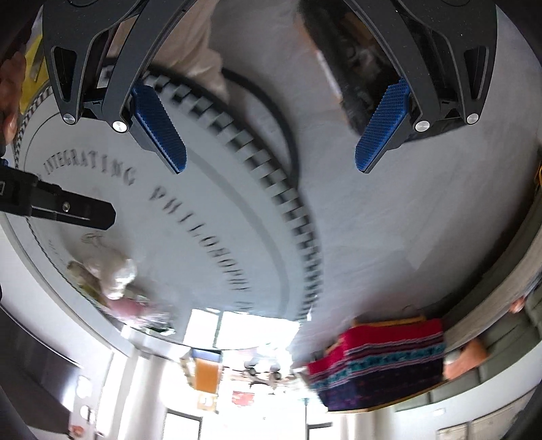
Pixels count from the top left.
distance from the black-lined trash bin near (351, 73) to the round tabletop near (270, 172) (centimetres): 25.3
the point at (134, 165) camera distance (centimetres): 19.0
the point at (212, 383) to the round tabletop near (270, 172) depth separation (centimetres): 181.5
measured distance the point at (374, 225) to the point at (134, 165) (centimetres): 79.5
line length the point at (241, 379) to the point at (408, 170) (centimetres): 317.0
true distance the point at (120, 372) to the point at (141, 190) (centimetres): 381.1
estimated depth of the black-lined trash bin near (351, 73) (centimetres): 26.4
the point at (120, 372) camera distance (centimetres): 204.4
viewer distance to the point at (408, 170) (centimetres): 59.3
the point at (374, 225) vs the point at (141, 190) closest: point at (141, 190)
